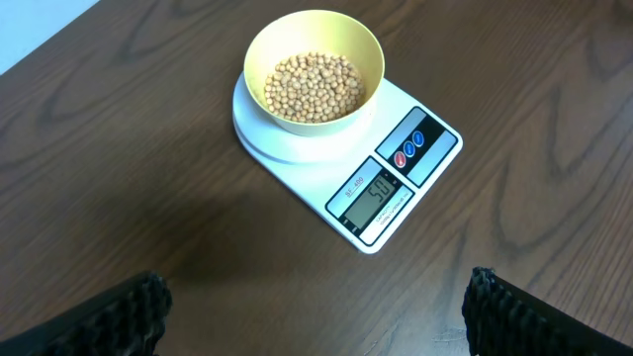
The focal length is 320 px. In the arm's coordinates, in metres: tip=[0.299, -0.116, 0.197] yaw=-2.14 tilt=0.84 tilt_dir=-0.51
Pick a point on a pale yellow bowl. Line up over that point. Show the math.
Pale yellow bowl: pixel (313, 30)
Spot straight below the gripper: (332, 303)
Error right in the image ≈ -0.014 m
Error up in the image ≈ 0.238 m
Image right, in the arm's axes = (cos(yaw), sin(yaw)) = (cos(-2.14), sin(-2.14)) = (-0.539, -0.842)
Image up, in the arm's axes = (-sin(yaw), cos(yaw)) = (0.842, -0.539)
Move = error right * image right + error up * image up = -0.014 * (-0.539, -0.842) + 0.238 * (0.842, -0.539) = (0.208, -0.116) m
New position = tip + move = (0.299, -0.116) + (0.208, -0.116) = (0.507, -0.232) m
Length of the move = sqrt(0.208^2 + (-0.116)^2) = 0.238 m
Lined up to begin with (within 0.02 m)? 0.238 >= 0.02, so no
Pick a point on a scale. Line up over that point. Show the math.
Scale: pixel (361, 172)
Spot straight below the gripper: (332, 303)
Error right in the image ≈ 0.029 m
Error up in the image ≈ 0.114 m
Image right, in the arm's axes = (cos(yaw), sin(yaw)) = (cos(-2.14), sin(-2.14)) = (-0.539, -0.842)
Image up, in the arm's axes = (-sin(yaw), cos(yaw)) = (0.842, -0.539)
Move = error right * image right + error up * image up = 0.029 * (-0.539, -0.842) + 0.114 * (0.842, -0.539) = (0.080, -0.086) m
New position = tip + move = (0.299, -0.116) + (0.080, -0.086) = (0.379, -0.202) m
Length of the move = sqrt(0.080^2 + (-0.086)^2) = 0.117 m
Lined up to begin with (within 0.02 m)? 0.117 >= 0.02, so no
